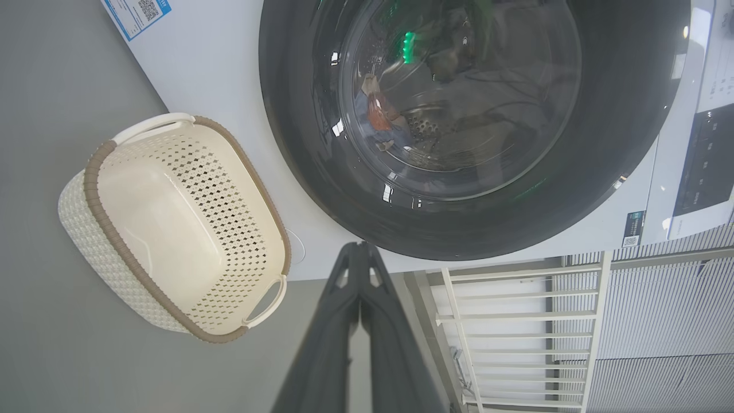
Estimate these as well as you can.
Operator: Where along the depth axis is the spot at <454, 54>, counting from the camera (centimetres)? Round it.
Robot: about 36 cm
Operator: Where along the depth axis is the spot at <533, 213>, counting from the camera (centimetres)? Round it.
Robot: about 38 cm
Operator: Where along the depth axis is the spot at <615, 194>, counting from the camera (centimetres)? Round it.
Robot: about 38 cm
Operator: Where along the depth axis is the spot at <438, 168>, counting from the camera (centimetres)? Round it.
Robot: about 44 cm
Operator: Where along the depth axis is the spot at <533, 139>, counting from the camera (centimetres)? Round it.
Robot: about 36 cm
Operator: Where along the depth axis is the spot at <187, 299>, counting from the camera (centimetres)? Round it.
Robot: about 46 cm
